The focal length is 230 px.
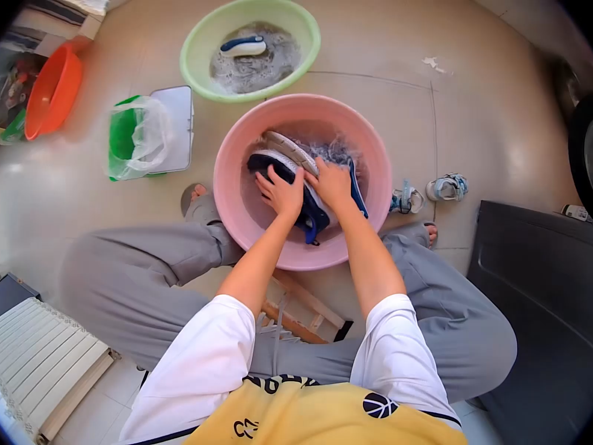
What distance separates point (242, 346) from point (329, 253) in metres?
0.328

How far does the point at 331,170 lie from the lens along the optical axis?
1.611 feet

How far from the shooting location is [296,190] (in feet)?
1.553

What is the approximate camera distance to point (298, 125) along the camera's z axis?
0.497 metres

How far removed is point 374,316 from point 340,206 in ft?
0.784

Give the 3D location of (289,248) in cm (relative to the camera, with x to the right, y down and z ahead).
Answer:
(-1.7, 6.2, 53.5)

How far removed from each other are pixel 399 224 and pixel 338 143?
0.266 m

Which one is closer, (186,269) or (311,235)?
(186,269)

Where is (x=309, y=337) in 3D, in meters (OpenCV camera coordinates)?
(0.028, 0.244, 0.442)

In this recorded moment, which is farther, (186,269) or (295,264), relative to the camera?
(295,264)

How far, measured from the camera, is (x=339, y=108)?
1.398ft

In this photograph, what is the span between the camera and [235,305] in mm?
265

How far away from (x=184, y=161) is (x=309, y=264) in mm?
374

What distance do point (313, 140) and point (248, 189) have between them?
202mm

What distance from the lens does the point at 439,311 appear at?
0.299 metres

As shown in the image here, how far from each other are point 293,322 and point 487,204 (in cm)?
69.6

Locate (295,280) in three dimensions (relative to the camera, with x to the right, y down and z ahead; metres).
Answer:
(-0.003, 0.156, 0.605)

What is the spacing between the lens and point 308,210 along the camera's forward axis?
514 mm

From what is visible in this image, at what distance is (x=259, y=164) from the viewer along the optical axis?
1.725ft

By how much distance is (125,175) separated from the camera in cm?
42.5
